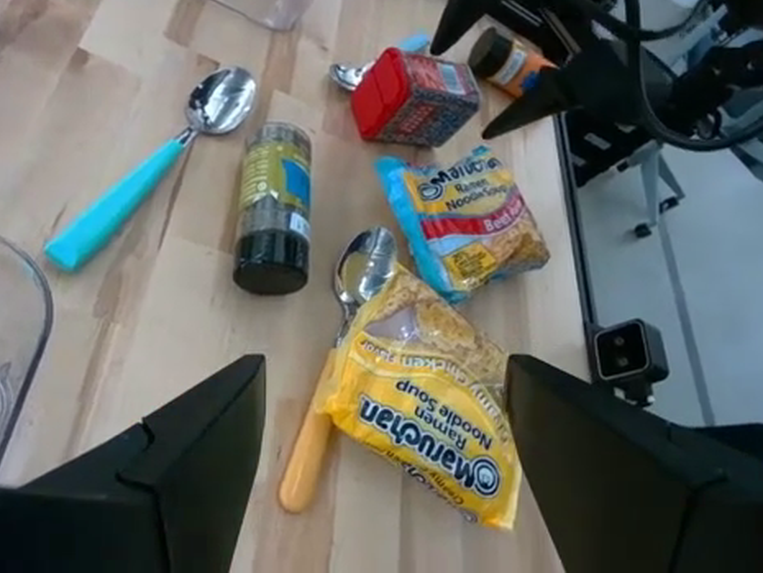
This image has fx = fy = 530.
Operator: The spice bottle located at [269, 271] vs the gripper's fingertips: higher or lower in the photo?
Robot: Higher.
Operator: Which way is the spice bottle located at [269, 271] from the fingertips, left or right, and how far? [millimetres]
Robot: Left by 52 mm.
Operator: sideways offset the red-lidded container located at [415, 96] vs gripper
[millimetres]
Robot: Right by 44 mm.
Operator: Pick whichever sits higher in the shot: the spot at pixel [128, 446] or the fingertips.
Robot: The fingertips.
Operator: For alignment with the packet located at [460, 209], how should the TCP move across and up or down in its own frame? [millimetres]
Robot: Right by 77 mm; down by 29 mm.
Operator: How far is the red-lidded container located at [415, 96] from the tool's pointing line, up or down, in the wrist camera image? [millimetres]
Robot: Up by 51 mm.
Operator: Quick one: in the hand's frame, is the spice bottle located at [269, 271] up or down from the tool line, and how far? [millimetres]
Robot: Down by 42 mm.
